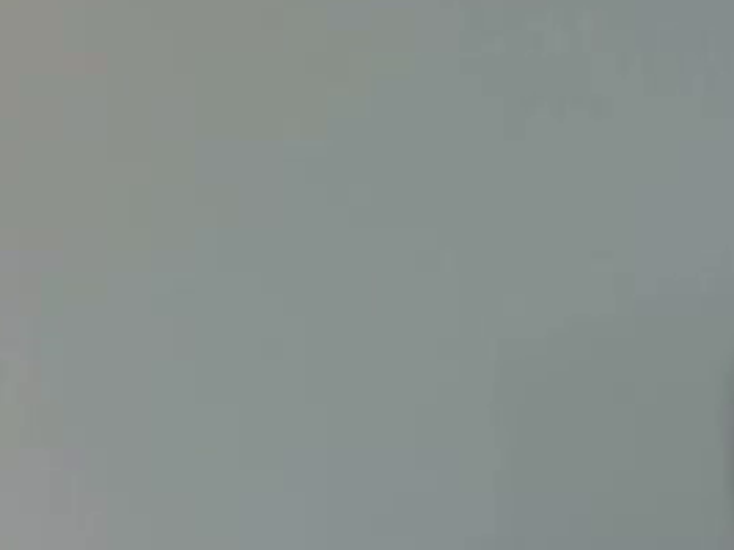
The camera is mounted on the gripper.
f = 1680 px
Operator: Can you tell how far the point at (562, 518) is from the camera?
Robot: 47.7 cm
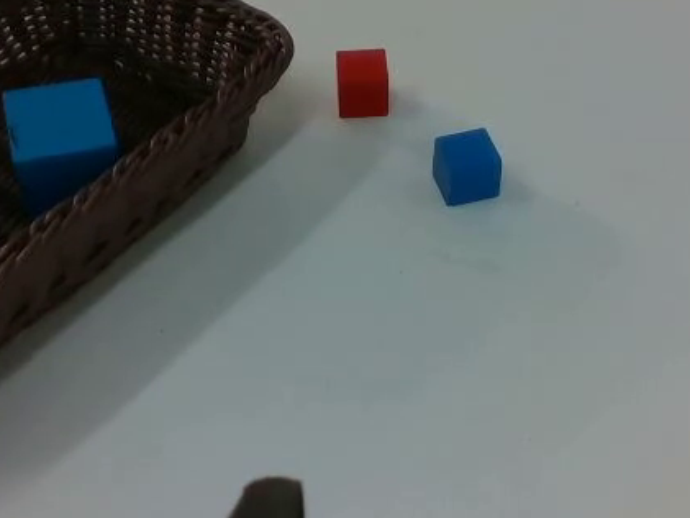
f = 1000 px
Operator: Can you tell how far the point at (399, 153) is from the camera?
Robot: 56.7 cm
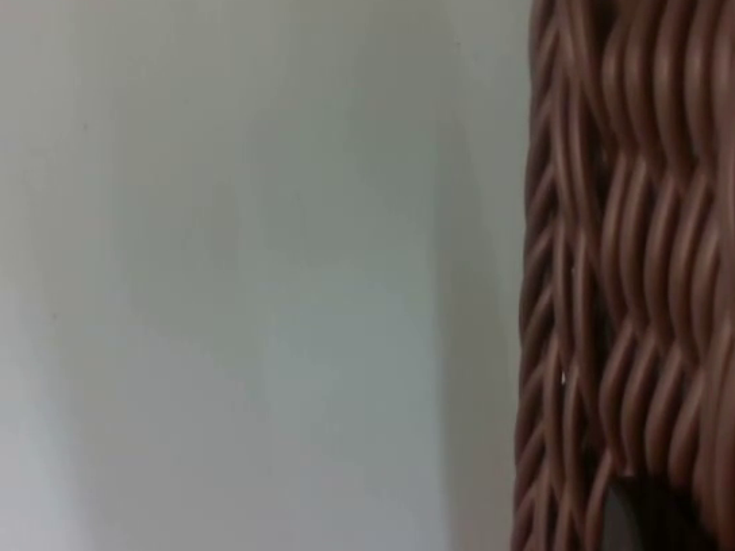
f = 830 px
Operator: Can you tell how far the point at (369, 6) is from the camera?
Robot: 21.2 cm
